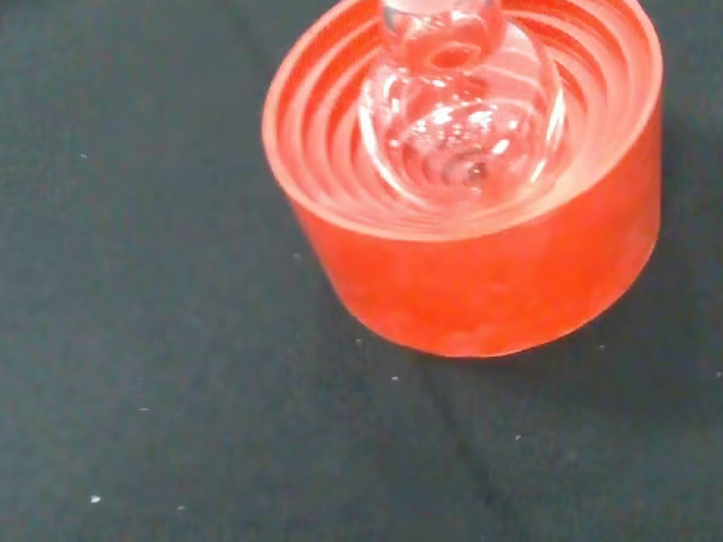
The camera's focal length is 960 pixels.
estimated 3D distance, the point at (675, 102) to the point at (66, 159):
19.2cm
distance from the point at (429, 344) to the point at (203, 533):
7.1cm
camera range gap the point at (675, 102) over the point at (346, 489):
4.3cm
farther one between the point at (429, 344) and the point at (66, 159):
the point at (66, 159)
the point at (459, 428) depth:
22.8cm
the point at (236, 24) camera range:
34.1cm
